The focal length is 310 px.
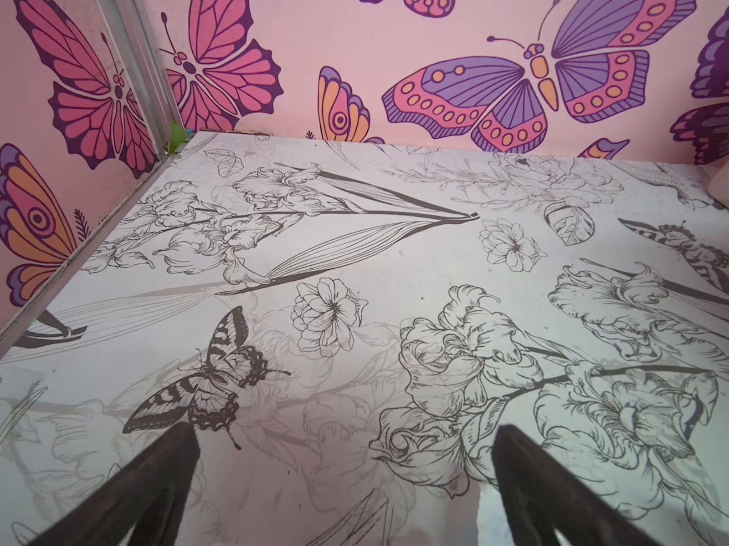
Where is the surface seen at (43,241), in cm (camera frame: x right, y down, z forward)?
(-29.9, -2.7, 26.6)

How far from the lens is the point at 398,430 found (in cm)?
17.6

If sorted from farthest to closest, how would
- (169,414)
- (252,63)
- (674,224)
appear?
(252,63), (674,224), (169,414)

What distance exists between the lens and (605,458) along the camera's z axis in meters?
0.177

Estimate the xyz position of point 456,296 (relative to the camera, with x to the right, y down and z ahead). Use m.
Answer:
(0.070, 0.017, 0.243)

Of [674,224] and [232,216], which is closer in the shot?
[232,216]

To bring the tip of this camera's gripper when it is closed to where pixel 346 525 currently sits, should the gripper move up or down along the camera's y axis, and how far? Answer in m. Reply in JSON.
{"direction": "down", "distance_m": 0.063}

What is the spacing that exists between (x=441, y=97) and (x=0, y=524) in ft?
1.589

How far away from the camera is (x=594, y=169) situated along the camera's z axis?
0.388m

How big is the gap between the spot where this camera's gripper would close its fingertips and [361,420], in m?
0.088

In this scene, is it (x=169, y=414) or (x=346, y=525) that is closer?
(x=346, y=525)

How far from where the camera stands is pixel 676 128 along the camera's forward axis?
405mm

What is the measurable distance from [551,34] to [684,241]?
0.239 m

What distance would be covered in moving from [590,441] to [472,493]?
7.8cm

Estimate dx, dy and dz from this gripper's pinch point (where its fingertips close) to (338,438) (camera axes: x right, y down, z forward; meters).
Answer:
(-0.009, 0.037, 0.075)

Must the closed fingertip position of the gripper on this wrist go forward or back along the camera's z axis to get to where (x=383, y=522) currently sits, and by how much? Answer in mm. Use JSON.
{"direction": "forward", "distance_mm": 53}

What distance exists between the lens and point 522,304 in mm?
243

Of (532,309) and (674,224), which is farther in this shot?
(674,224)

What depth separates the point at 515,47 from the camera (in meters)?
0.350

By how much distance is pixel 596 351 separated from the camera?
221mm

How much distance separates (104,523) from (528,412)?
20.1 cm

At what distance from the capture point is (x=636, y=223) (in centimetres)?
32.1

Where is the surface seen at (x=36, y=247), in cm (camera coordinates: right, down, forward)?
(-29.8, -2.2, 25.9)

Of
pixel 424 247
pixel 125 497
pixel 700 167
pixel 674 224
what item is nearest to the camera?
pixel 125 497

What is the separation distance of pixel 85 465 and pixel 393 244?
0.241 metres

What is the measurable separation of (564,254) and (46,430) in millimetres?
387

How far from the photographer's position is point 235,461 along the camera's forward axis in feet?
0.523
